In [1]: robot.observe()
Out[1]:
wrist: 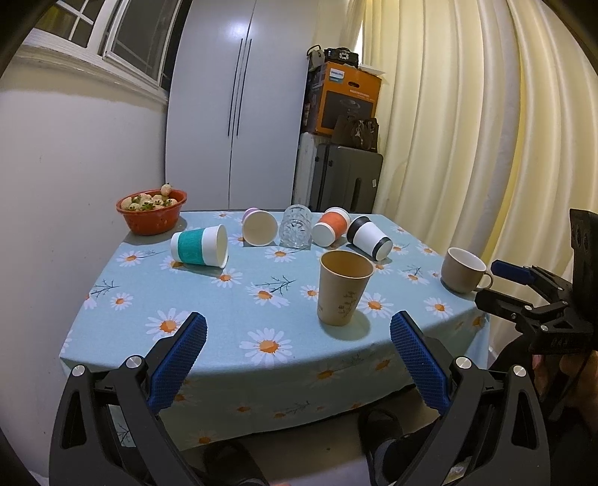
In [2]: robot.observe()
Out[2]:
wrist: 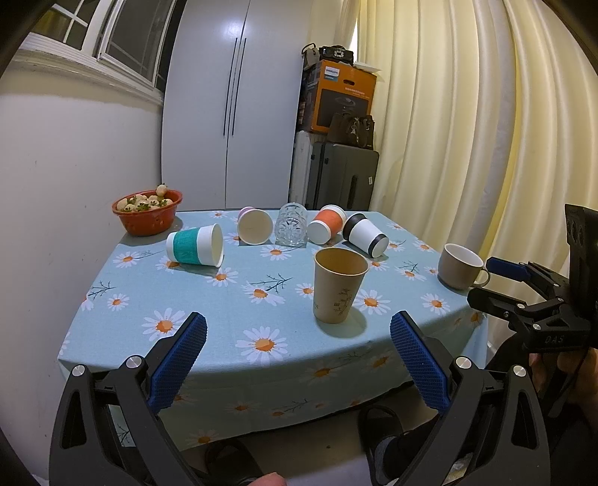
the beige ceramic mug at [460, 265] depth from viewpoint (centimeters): 37.4
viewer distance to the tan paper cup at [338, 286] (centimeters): 26.8
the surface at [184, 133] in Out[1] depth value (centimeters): 136.7
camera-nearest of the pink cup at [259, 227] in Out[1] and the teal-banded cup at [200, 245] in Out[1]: teal-banded cup
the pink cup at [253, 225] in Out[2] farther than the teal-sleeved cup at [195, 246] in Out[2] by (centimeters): 11.8
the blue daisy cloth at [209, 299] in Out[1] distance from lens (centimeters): 31.6
